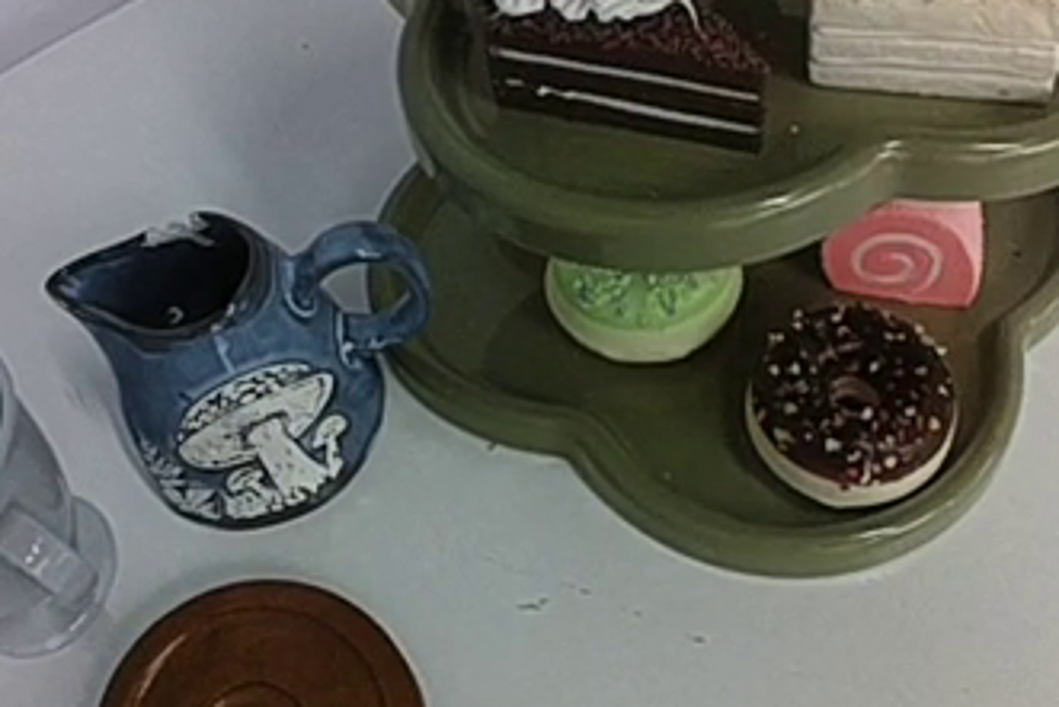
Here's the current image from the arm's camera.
Turning the photo upside down by spinning it 180 degrees, on which side would the dark blue jug appear, left or right?
(1) right
(2) left
=> (1) right
To group a napkin with the doughnut, which side of the photo, right or left, should it be placed on?
(1) right
(2) left
=> (1) right
If the image centre were the origin and the x-axis pointed right, would the dark green three-tier stand at 759,526's x value be negative or positive?
(1) positive
(2) negative
=> (1) positive
Moving the white cake only sideways to close the gap with the dark blue jug, does it go left or right?
(1) right
(2) left
=> (2) left
Say someone nudges the dark green three-tier stand at 759,526 straight toward the middle of the picture. Would it slide right or left?
(1) left
(2) right
=> (1) left
If you covered the left half of this photo with your hand, would most of the doughnut still be visible?
(1) yes
(2) no
=> (1) yes
